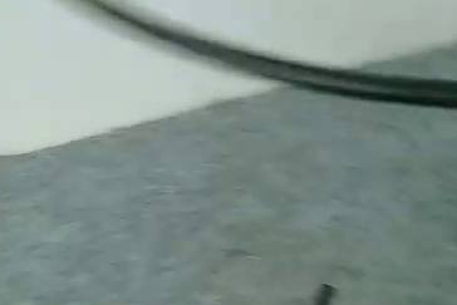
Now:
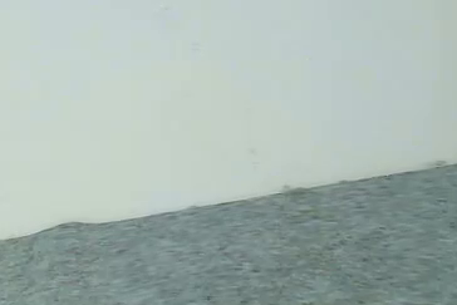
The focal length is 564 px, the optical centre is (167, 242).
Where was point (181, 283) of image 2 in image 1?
[105, 214]
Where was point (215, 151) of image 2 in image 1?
[130, 66]
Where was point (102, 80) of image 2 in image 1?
out of view
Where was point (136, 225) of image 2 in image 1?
[55, 154]
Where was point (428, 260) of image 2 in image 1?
[352, 166]
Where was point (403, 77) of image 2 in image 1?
out of view
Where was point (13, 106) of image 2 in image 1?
out of view
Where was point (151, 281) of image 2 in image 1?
[74, 215]
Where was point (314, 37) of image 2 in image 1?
out of view
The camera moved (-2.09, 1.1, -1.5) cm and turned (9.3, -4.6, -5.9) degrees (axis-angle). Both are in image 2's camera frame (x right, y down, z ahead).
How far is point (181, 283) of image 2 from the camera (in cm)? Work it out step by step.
Match in image 1: (105, 214)
Lens distortion: small
Without the rotation = (105, 214) rotated by (-9.3, 4.6, 5.9) degrees = (149, 302)
Parallax in x = 149 - 181 = -32 px
Pixels from centre = 149 - 167 = -18 px
Depth = (focal length * move right - pixels from centre * move ahead) / parallax = (564 * (-2.09) - (-18) * (-1.5)) / (-32) = (-1178.76 - 27) / (-32) = -1205.76 / (-32) = 37.7 cm
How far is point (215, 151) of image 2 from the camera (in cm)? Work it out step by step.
Match in image 1: (130, 66)
Lens distortion: small
Without the rotation = (130, 66) rotated by (-9.3, 4.6, 5.9) degrees = (189, 162)
Parallax in x = 189 - 215 = -26 px
Pixels from centre = 189 - 167 = 22 px
Depth = (focal length * move right - pixels from centre * move ahead) / parallax = (564 * (-2.09) - 22 * (-1.5)) / (-26) = (-1178.76 - (-33)) / (-26) = -1145.76 / (-26) = 44.1 cm
